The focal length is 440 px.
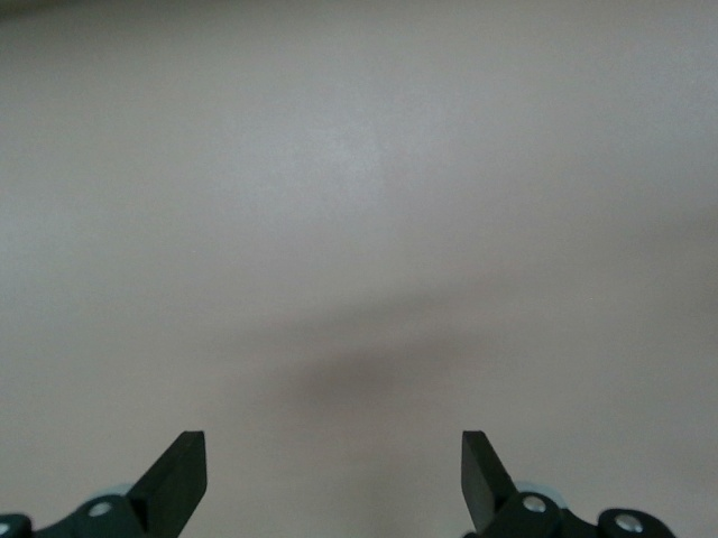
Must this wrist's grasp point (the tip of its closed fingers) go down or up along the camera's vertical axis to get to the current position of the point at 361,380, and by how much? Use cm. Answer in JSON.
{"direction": "down", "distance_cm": 8.5}

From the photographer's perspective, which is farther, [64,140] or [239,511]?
[239,511]

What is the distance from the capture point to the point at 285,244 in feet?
1.886

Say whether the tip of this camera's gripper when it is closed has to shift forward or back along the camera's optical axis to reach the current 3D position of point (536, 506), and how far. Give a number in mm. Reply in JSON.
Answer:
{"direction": "back", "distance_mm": 62}

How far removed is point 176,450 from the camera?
0.443 feet

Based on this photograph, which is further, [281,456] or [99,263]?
[281,456]

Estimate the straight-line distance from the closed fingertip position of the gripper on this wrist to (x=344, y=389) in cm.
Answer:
45.0

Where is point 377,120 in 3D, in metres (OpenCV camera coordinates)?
(0.019, -0.196, 0.555)

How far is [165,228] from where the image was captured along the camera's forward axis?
1.870 ft

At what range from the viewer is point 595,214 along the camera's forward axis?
57.5 cm

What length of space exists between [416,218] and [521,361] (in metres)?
0.247

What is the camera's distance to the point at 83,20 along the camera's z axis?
532 millimetres

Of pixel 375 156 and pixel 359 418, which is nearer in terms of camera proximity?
pixel 375 156

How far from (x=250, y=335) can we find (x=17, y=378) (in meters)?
0.329

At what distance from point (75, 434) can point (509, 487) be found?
0.684 metres

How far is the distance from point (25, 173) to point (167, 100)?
21.0 centimetres

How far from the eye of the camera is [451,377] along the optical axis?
60.3 centimetres

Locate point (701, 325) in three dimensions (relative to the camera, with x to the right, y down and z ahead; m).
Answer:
(0.471, 0.072, 0.598)

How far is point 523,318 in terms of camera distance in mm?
593

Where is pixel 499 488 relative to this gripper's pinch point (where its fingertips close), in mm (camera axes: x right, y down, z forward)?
(47, -6, -50)

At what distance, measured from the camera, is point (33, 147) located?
0.553 meters

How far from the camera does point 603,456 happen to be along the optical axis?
2.041 feet

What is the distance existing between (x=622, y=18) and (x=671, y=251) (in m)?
0.308

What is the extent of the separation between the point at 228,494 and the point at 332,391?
21.8 cm

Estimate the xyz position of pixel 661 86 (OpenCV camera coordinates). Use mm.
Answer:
(384, -241, 554)
